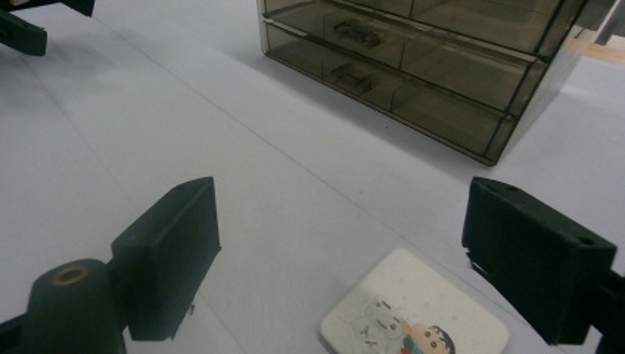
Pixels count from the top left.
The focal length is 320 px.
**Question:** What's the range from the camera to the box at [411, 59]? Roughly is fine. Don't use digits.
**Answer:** eight inches

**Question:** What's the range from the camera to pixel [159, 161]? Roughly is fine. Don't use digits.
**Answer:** eight inches

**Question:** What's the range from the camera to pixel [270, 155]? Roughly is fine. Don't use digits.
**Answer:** eight inches

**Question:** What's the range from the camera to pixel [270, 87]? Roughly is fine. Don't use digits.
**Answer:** eleven inches

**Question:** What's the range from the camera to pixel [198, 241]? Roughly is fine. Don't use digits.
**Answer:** three inches

